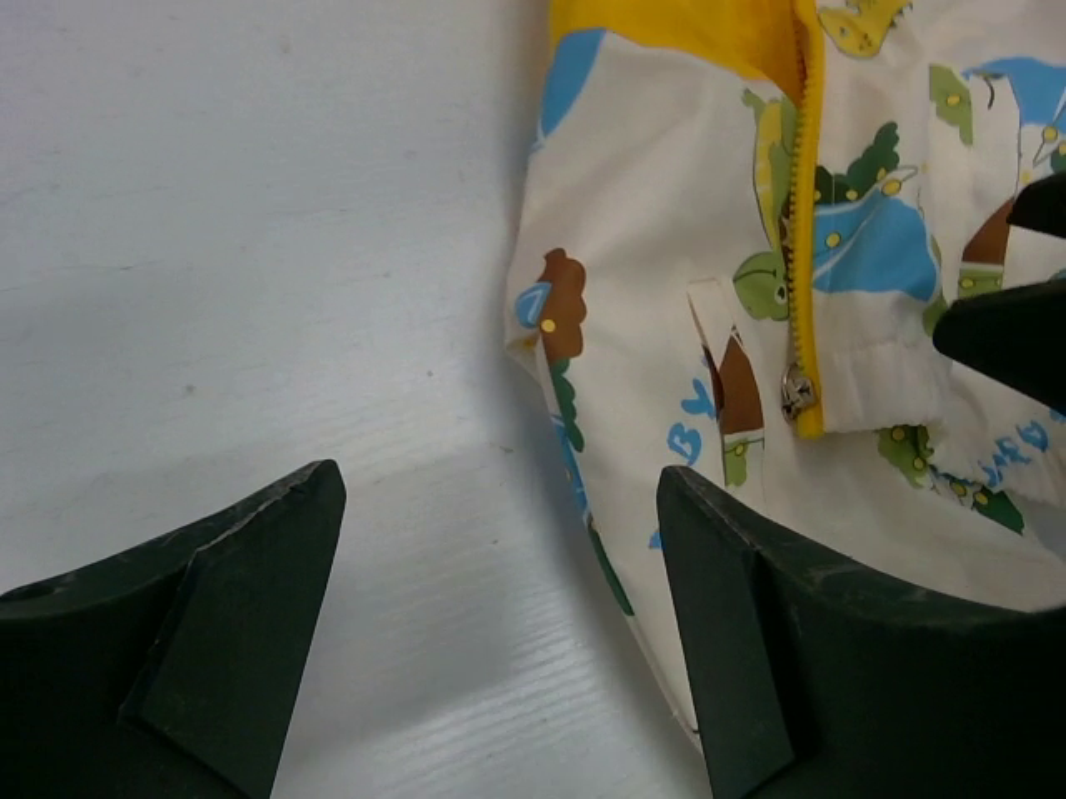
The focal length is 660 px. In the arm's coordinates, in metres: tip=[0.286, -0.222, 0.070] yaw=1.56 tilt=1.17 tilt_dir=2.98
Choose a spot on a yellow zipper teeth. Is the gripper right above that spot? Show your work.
Yellow zipper teeth: pixel (808, 120)
Where the gripper would land: (445, 506)
Gap right in the image ≈ 0.103 m
Gap up in the image ≈ 0.121 m
Image right, in the arm's axes = (cos(yaw), sin(yaw)) = (cos(1.56), sin(1.56)) = (0.011, 1.000)
Image up, in the arm's axes = (-sin(yaw), cos(yaw)) = (-1.000, 0.011)
Move = gap right × image right + gap up × image up = 0.103 × (0.011, 1.000) + 0.121 × (-1.000, 0.011) = (-0.120, 0.104) m
Goal = tip + move = (0.286, -0.222) + (-0.120, 0.104) = (0.166, -0.118) m
Length of the move = √((-0.120)² + 0.104²) = 0.159 m
Lined up (within 0.02 m)? 0.159 ≥ 0.02, so no
